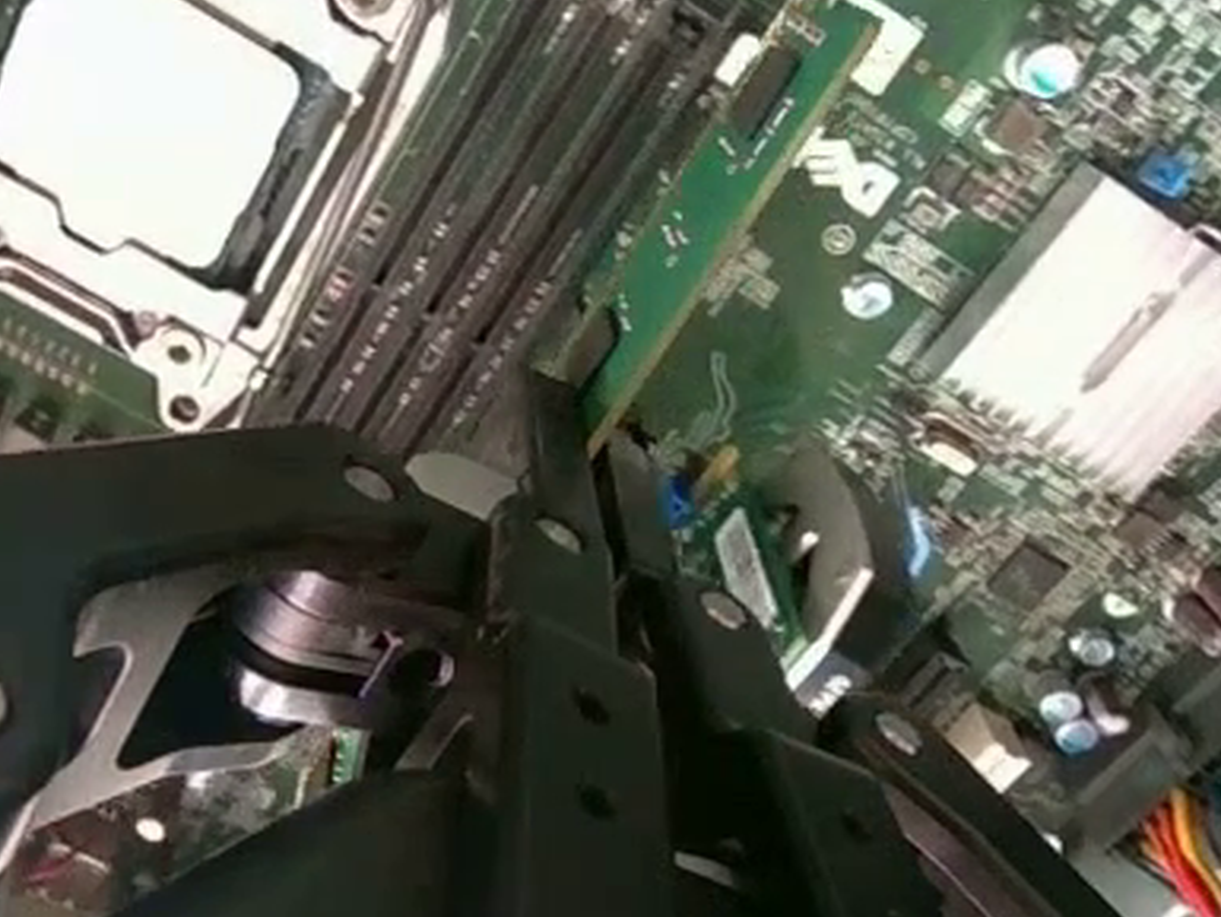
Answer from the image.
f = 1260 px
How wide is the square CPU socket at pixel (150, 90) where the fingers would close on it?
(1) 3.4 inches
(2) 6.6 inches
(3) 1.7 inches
(3)
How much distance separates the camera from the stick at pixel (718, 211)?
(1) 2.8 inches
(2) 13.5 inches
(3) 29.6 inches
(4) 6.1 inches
(4)
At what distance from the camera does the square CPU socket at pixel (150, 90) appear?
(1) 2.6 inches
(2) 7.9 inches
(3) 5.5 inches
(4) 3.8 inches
(2)
